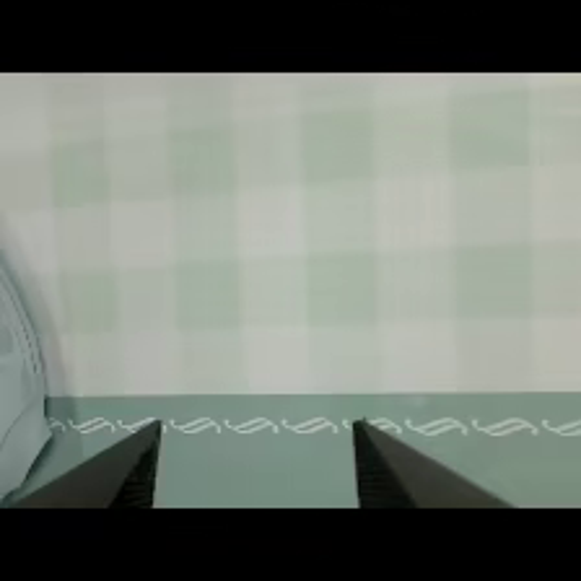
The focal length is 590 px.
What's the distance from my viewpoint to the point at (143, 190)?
About 35.9 cm.
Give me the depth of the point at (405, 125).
The camera is 32.0 cm from the point at (405, 125).
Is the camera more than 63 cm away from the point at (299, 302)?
No.
